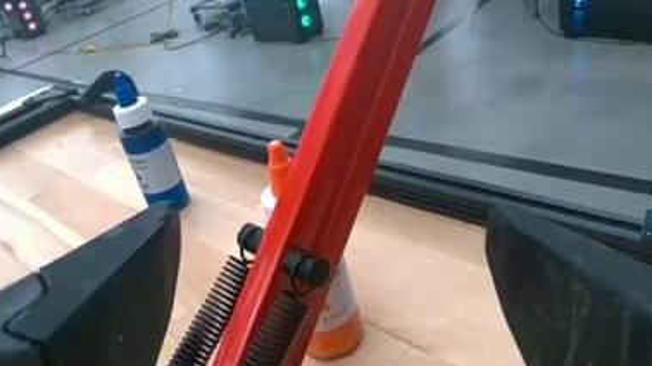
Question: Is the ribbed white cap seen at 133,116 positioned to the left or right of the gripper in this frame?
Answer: For the ribbed white cap seen at 133,116, it's left.

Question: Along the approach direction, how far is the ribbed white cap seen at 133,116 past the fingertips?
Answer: About 30.7 centimeters along the axis.

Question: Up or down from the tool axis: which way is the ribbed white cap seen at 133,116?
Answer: In the tool frame, pointing straight at the ribbed white cap seen at 133,116 requires the gripper to move down.

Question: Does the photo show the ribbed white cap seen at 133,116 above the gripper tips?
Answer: Yes.

